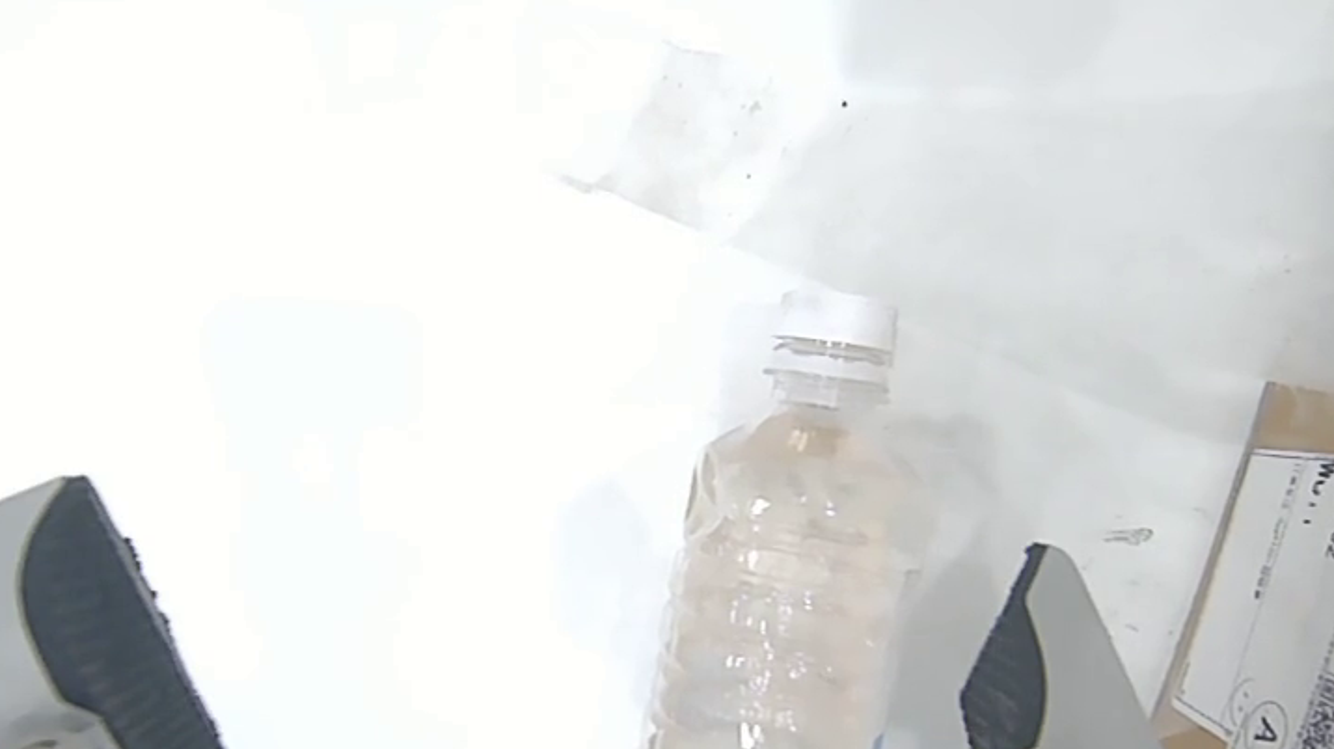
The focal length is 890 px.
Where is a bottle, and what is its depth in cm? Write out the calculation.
Location: (783, 673)
Opposite edges: (665, 614), (897, 667)
Span in the image = sqrt((897 - 665)**2 + (667 - 614)**2) = 238 px
Real span ~ 6.1 cm
Depth = focal length * real span / span in the image = 890 * 6.1 / 238 = 22.8 cm
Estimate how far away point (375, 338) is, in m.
0.282
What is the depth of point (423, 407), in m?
0.283
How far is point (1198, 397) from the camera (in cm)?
24.4
